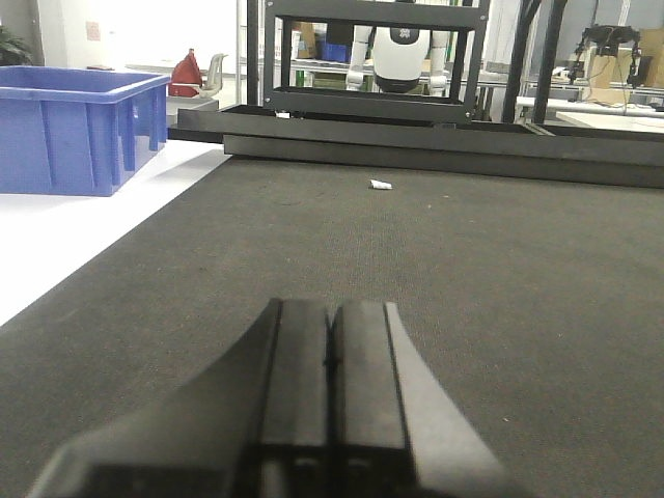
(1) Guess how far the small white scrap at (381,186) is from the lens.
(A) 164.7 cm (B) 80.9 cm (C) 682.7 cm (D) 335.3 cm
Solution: B
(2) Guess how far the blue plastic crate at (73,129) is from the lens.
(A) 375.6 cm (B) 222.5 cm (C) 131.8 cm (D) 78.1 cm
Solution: D
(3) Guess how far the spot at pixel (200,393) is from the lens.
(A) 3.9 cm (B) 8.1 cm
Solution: B
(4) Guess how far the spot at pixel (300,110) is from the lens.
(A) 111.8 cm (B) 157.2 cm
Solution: B
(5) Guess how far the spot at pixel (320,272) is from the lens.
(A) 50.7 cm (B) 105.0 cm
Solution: A
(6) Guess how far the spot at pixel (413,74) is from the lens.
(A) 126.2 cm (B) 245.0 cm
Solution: B
